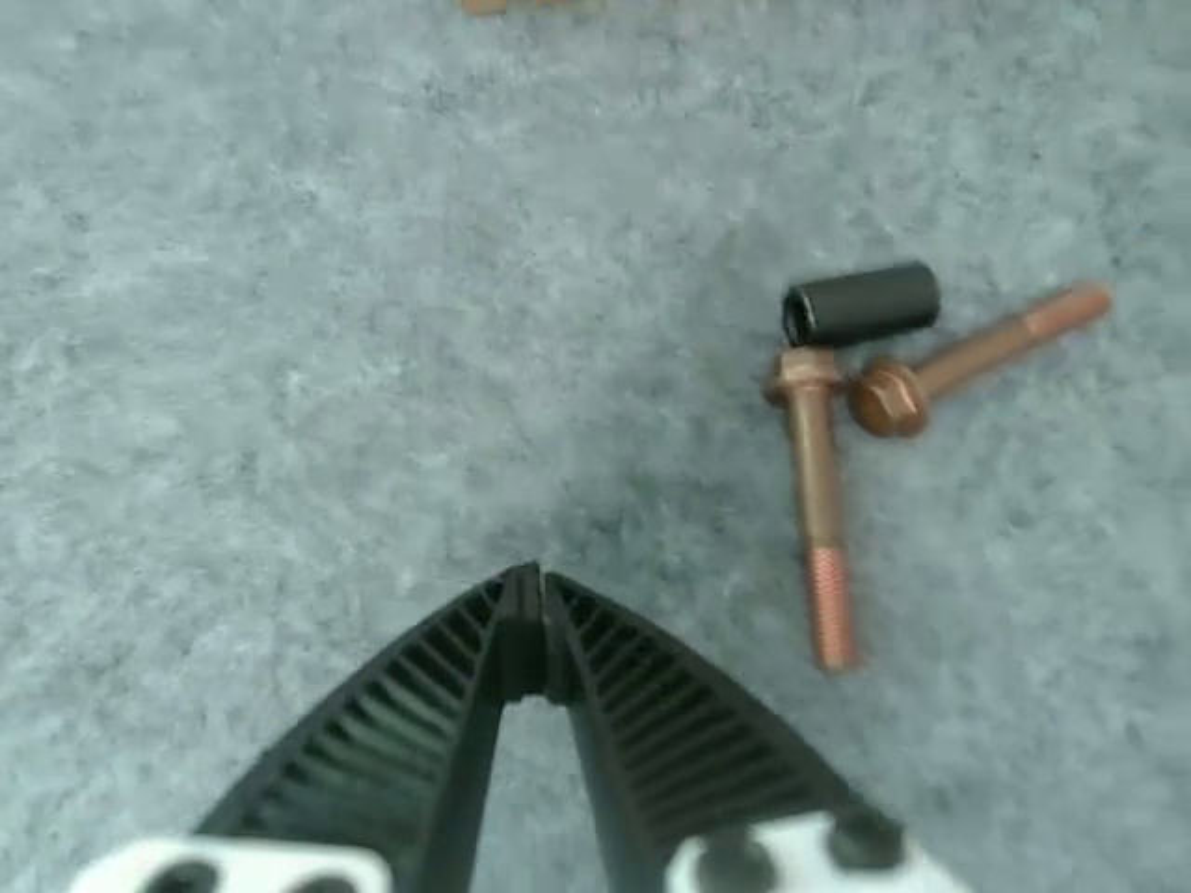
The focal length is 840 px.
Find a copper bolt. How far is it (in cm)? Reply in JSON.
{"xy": [804, 382], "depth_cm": 19.8}
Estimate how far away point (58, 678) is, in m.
0.19
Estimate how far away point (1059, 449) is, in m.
0.21
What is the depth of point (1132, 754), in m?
0.19
